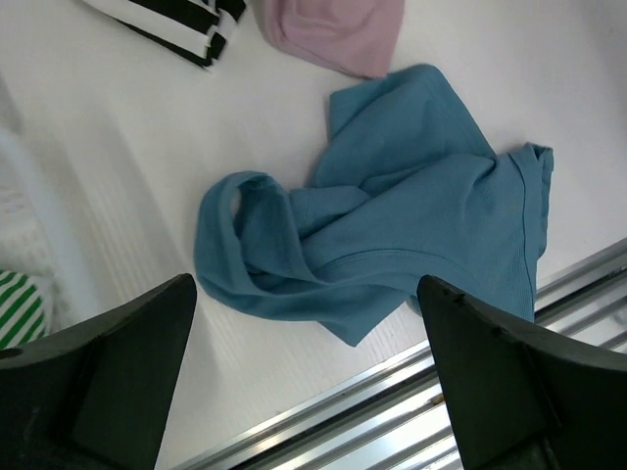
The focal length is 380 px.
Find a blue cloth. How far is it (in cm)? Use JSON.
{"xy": [409, 198], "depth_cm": 29.6}
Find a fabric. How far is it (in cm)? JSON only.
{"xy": [349, 36], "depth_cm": 33.7}
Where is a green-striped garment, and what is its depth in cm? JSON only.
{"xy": [23, 312], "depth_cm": 27.7}
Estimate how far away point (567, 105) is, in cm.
36.2
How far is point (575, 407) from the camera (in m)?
0.064
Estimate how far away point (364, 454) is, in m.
0.336
